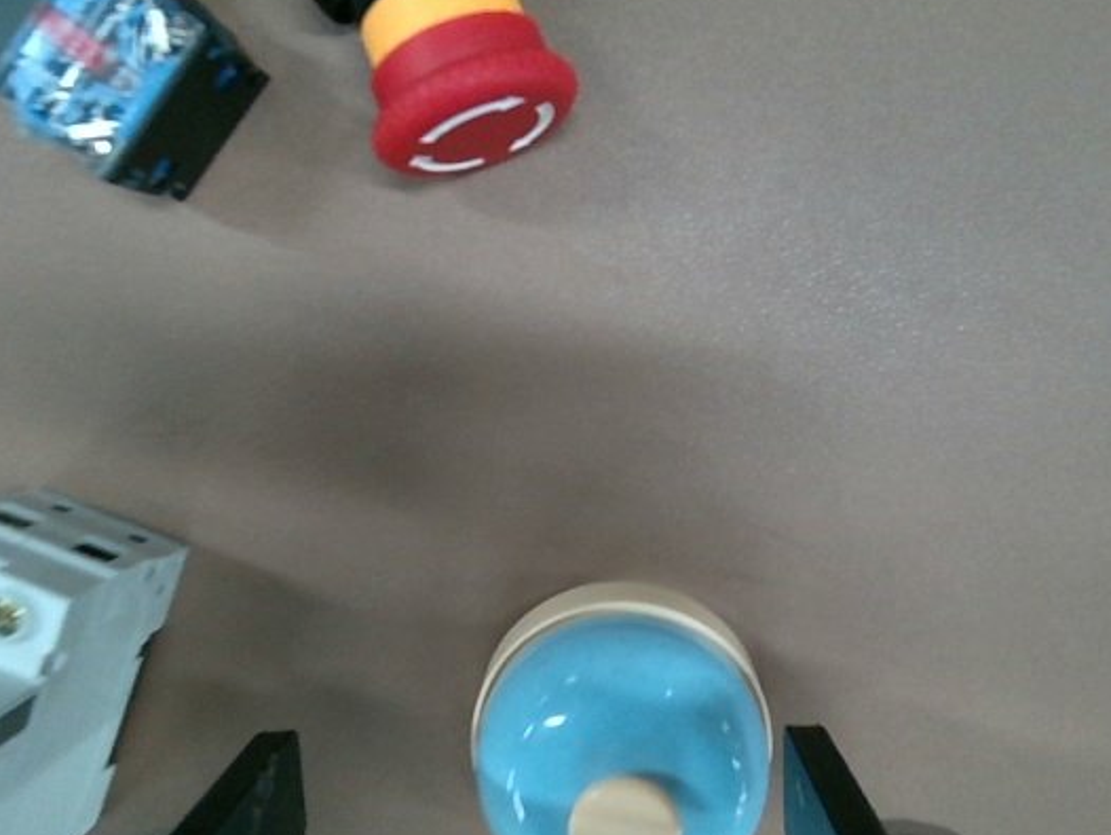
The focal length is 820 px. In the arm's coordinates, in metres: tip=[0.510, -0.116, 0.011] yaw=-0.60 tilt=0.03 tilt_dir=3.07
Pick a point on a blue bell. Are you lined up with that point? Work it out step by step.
Blue bell: pixel (622, 776)
Spot straight below the gripper: (542, 742)
Offset right in the picture: about 0.017 m
Offset up in the picture: about 0.004 m
Picture right, in the arm's axes = (cos(yaw), sin(yaw)) = (cos(-0.60), sin(-0.60)) = (0.825, -0.565)
Picture up, in the arm's axes = (-sin(yaw), cos(yaw)) = (0.565, 0.825)
Move = offset right * picture right + offset up * picture up = 0.017 * (0.825, -0.565) + 0.004 * (0.565, 0.825) = (0.016, -0.006) m
Goal = tip + move = (0.510, -0.116) + (0.016, -0.006) = (0.526, -0.122) m
Length of the move = sqrt(0.016^2 + (-0.006)^2) = 0.017 m
Lined up (within 0.02 m)? 0.017 < 0.02, so yes
